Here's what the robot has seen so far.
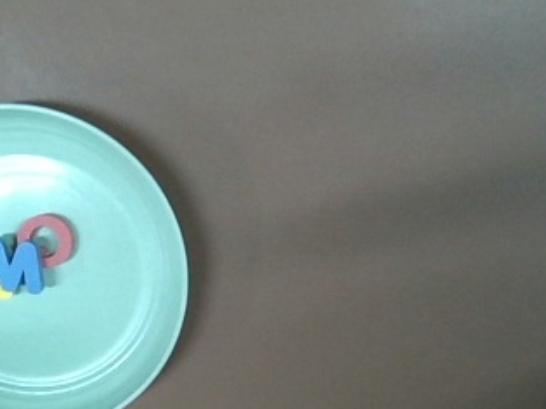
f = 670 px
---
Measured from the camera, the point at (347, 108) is 40 cm away.
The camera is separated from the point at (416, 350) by 43 cm.
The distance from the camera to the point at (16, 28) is 38 cm.
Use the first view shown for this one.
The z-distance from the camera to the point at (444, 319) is 42 cm.
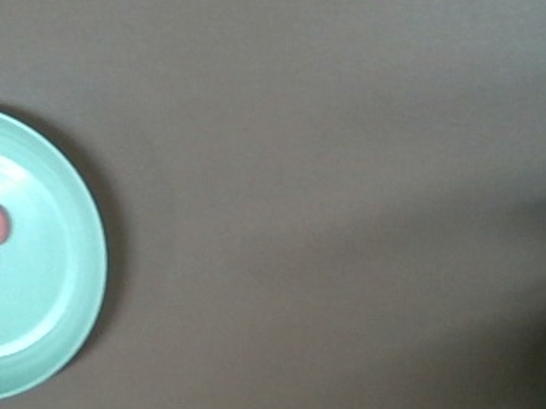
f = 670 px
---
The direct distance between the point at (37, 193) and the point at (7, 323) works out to 9 cm.
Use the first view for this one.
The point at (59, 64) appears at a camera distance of 38 cm.
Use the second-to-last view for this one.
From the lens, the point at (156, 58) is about 39 cm away.
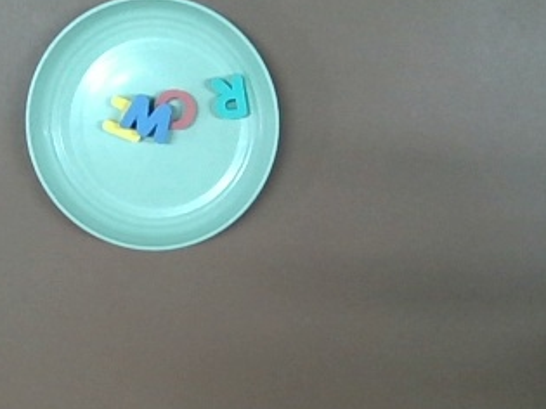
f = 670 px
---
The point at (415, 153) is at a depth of 58 cm.
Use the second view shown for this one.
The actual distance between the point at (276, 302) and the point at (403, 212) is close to 10 cm.
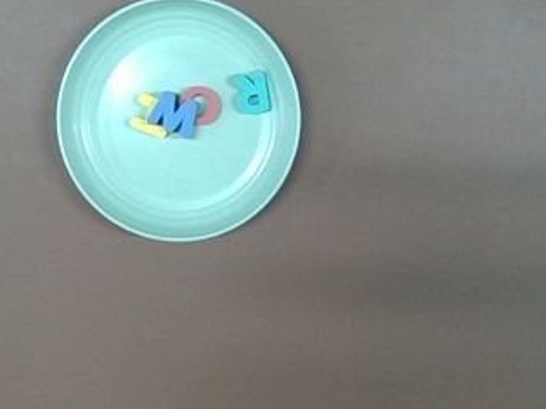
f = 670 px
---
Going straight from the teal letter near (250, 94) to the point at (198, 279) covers 17 cm.
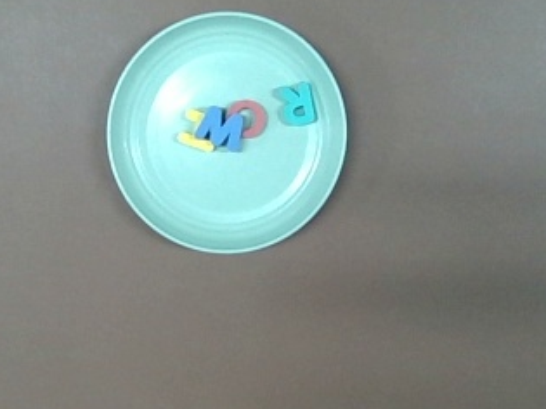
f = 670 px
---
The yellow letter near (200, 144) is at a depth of 57 cm.
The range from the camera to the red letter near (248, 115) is 58 cm.
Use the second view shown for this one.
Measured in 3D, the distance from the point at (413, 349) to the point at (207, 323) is 14 cm.
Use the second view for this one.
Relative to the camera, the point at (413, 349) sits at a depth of 47 cm.
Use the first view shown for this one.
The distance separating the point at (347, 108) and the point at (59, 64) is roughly 17 cm.
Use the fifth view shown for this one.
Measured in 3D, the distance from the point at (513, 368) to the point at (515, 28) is 30 cm.
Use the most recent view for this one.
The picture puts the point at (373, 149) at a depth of 60 cm.
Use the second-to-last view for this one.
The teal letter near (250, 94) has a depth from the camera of 57 cm.
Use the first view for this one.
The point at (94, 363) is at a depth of 40 cm.
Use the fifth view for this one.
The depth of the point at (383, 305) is 62 cm.
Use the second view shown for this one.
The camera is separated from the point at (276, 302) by 46 cm.
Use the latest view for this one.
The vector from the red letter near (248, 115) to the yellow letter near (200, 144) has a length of 5 cm.
